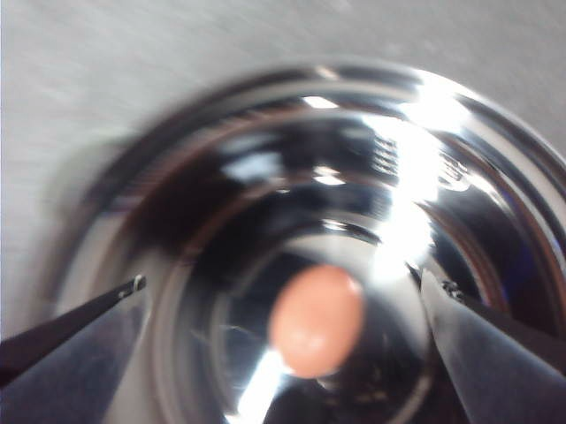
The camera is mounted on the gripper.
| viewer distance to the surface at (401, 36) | 15 inches |
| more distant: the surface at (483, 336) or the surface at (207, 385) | The surface at (207, 385) |
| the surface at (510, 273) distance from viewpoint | 7 inches |
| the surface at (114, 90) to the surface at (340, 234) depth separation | 5 inches |
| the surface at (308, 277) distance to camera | 8 inches |
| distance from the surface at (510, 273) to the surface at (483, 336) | 4 inches |
